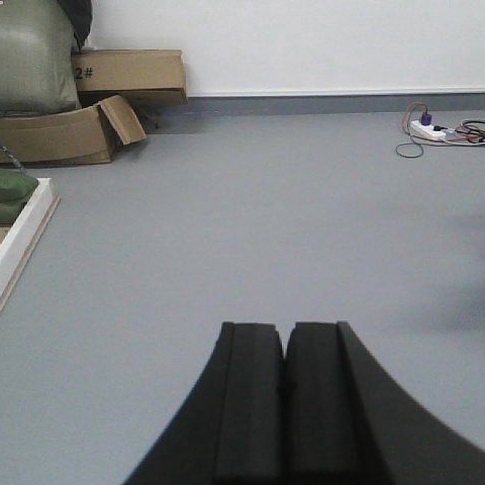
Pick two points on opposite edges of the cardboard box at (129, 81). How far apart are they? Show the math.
Actual size ≈ 25.3 cm
Edge pixels: (129, 50), (129, 101)
Size in the image = 101 - 50 = 51 px
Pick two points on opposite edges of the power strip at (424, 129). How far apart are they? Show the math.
Actual size ≈ 18.6 cm
Edge pixels: (409, 126), (444, 135)
Size in the image = √((444 - 409)² + (135 - 126)²) = 36 px
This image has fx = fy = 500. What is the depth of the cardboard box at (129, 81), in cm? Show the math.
Distance = focal length · actual size / size in the image = 500 · 25.3 / 51 = 248.0 cm
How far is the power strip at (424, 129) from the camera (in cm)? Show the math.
Distance = focal length · actual size / size in the image = 500 · 18.6 / 36 = 258.3 cm
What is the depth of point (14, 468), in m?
1.05
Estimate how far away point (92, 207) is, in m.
1.94
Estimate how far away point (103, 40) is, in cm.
250.3
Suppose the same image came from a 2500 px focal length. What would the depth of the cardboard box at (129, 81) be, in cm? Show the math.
Distance = focal length · actual size / size in the image = 2500 · 25.3 / 51 = 1240.2 cm
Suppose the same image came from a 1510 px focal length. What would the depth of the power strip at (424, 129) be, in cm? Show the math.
Distance = focal length · actual size / size in the image = 1510 · 18.6 / 36 = 780.2 cm
